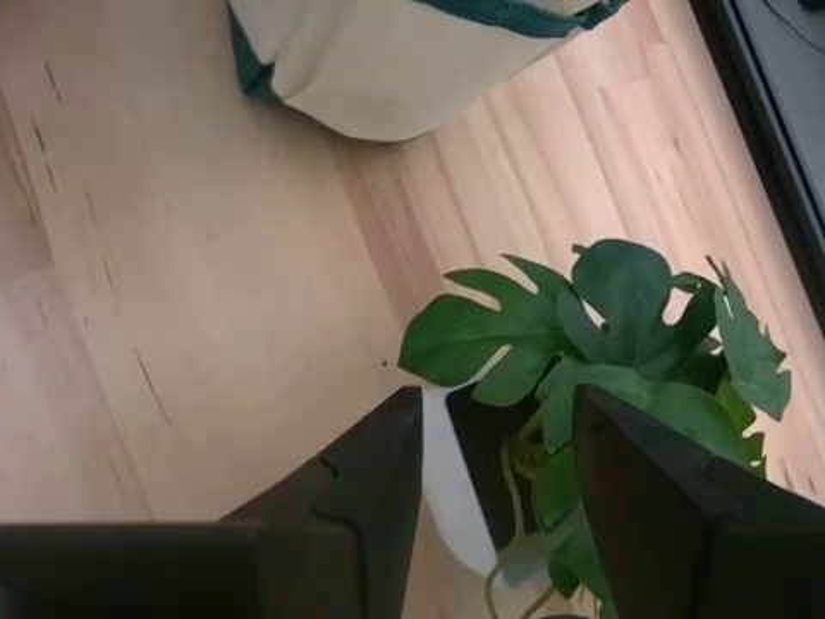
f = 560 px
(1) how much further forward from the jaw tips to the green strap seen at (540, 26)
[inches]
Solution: around 3.8in
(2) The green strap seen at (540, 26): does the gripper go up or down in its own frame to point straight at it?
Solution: up
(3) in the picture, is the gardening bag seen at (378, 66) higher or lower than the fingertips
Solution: higher
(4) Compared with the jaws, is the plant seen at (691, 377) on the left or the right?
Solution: right
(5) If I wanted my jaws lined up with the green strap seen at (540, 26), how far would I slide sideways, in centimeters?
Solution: right: 1.8cm
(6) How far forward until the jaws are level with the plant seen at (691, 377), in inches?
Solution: around 1.3in
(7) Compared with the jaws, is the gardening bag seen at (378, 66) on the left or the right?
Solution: left
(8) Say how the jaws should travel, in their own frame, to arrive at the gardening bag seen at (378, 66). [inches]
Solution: left: 1.4in, then up: 2.7in, then forward: 4.4in
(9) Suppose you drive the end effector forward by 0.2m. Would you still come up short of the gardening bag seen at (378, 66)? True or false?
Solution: false
